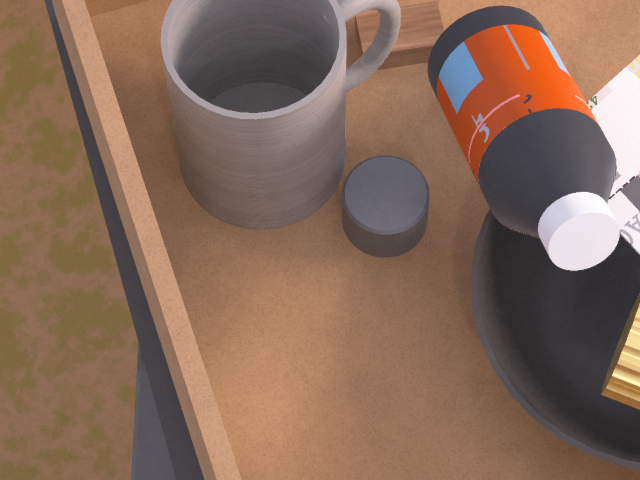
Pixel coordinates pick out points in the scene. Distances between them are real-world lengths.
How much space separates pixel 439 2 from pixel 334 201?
12.1 centimetres

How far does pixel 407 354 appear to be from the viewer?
3.119 ft

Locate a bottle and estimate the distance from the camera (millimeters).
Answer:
[527, 133], 839 millimeters

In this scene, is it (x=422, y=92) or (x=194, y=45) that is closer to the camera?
(x=194, y=45)

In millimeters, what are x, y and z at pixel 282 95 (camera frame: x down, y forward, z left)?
(-70, 1002, 18)

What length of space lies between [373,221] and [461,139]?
0.084 meters

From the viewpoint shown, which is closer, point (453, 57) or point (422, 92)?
point (453, 57)

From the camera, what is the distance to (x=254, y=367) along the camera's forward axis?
94.9 centimetres

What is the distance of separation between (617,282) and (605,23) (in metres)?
0.141

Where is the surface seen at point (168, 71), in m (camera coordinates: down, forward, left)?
(-0.072, 0.884, 0.065)

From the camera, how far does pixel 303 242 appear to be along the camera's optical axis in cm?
97.4

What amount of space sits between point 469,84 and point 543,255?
115 mm

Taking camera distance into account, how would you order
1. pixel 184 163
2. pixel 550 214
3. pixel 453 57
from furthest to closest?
pixel 184 163 → pixel 453 57 → pixel 550 214

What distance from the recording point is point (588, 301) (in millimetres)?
956

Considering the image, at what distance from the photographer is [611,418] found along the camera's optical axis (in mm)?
928

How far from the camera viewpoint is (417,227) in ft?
3.126

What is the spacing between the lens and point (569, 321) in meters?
0.952

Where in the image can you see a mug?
(259, 76)

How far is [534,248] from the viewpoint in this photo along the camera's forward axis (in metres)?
0.954
